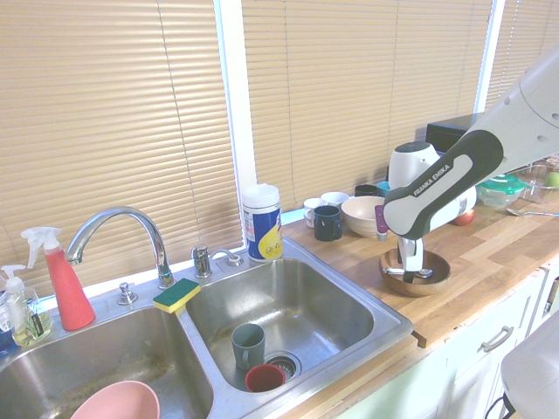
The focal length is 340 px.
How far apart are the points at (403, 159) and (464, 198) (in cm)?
13.2
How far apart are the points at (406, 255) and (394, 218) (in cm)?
14.8
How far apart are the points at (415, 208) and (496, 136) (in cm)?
16.5
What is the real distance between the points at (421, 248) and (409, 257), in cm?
3.1
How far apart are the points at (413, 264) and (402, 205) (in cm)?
19.3
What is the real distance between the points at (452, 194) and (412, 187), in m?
0.07
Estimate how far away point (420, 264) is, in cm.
71.6
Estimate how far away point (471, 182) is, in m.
0.48
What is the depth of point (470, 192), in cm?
61.1
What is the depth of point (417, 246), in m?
0.70
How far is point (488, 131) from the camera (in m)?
0.45
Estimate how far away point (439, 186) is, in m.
0.52
